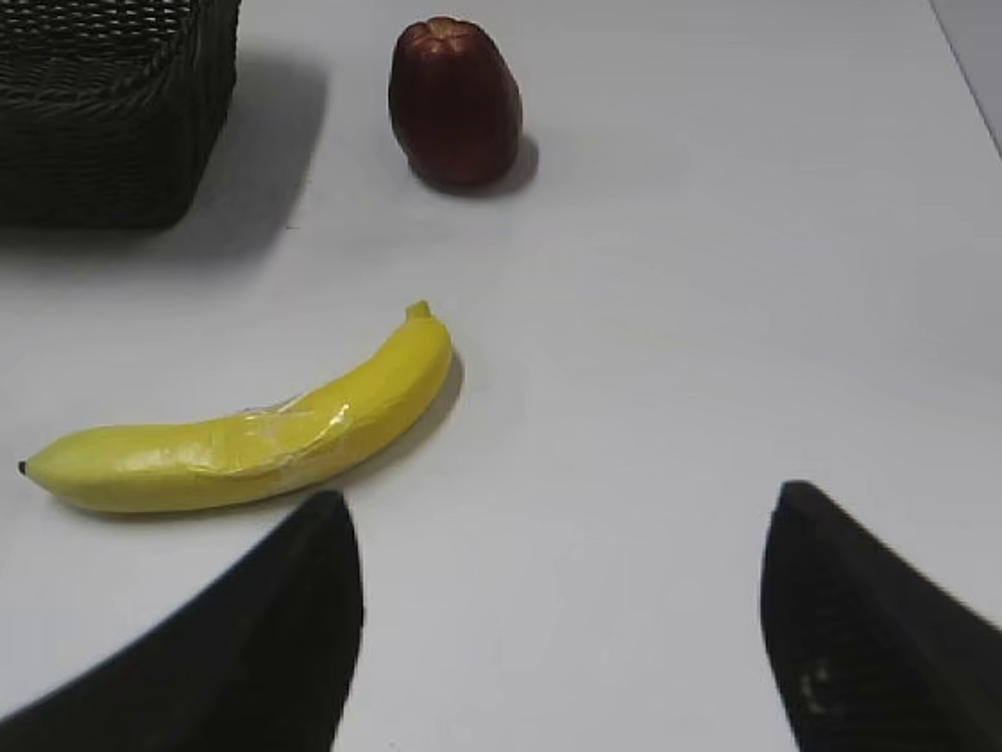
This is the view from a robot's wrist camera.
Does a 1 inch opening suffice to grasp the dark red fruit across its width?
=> No.
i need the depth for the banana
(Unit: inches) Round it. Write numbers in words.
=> Fourteen inches.
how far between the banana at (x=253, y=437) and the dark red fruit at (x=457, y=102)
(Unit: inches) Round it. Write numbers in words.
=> Eight inches.
